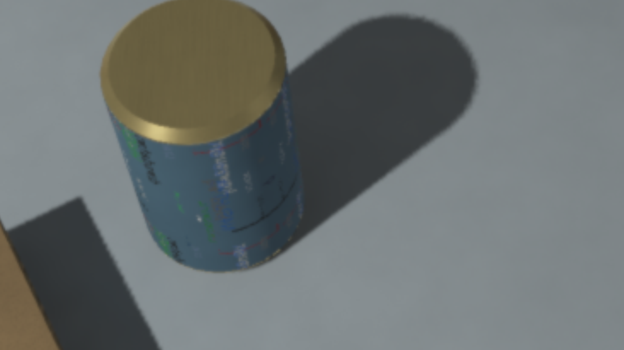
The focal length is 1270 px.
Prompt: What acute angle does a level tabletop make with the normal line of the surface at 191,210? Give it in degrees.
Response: 0

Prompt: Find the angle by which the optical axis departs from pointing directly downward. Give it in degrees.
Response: 33

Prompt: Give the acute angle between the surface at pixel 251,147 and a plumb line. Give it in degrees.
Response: 0

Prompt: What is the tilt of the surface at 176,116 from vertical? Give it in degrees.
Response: 90

